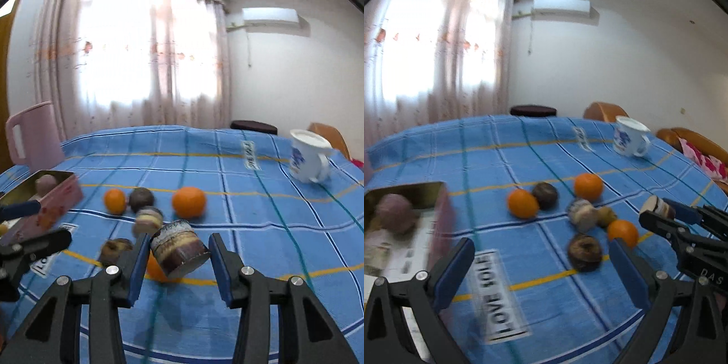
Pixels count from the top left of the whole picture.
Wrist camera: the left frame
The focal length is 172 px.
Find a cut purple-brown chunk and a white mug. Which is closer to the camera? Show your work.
Cut purple-brown chunk: at (180, 248), depth ~ 9.9 cm
White mug: at (306, 158), depth ~ 27.3 cm
Compare the depths: 9.9 < 27.3
Closer to the camera: cut purple-brown chunk
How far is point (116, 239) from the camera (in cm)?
17.1
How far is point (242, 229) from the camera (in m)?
0.202
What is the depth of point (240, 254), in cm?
16.9
